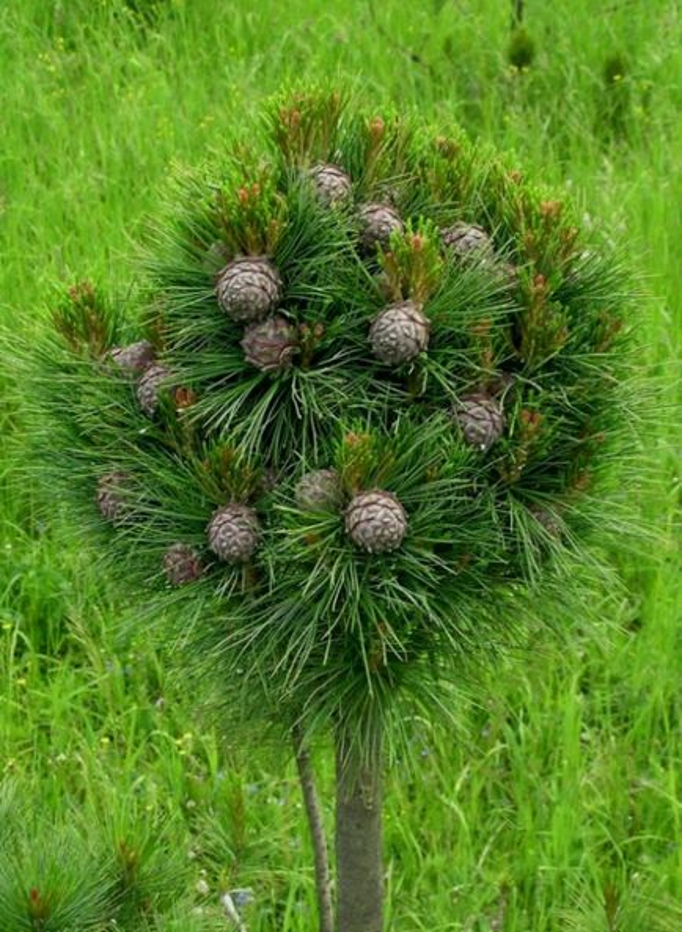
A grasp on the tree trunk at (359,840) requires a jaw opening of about 0.05 m.
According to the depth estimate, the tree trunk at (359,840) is 2.44 m from the camera.
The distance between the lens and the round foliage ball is 2.10 m.
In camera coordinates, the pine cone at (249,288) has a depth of 2.05 m.
